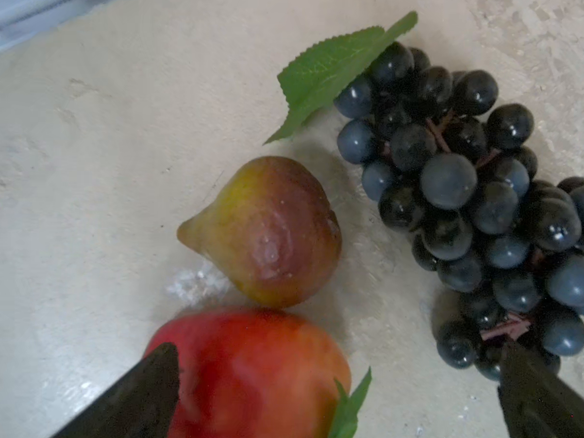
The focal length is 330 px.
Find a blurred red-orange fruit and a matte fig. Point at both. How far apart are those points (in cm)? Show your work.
Blurred red-orange fruit: at (253, 390), depth ≈ 9.5 cm
Matte fig: at (262, 232), depth ≈ 10.1 cm
Gap in the image plane ≈ 4.2 cm
Depth gap = 10.1 - 9.5 = 0.6 cm
Total distance = √(gap in the image plane² + depth gap²) = √(4.2² + 0.6²) = 4.2 cm
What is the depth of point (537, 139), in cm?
18.9
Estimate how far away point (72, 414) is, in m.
0.121
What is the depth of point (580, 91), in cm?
20.4
